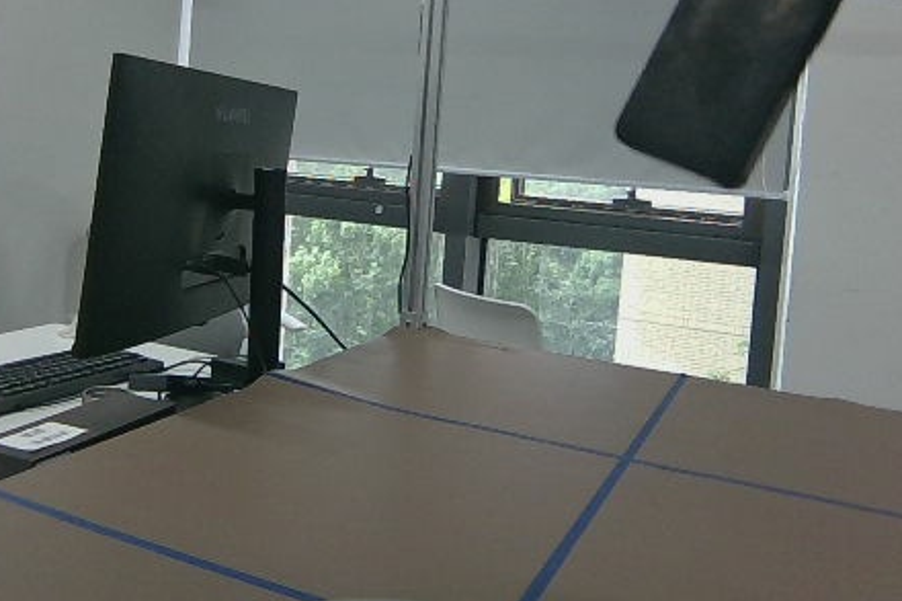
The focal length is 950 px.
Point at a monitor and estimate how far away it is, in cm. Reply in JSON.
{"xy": [187, 230], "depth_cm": 113.3}
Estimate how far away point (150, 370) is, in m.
1.430
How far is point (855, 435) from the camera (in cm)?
101.9
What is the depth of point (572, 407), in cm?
104.5
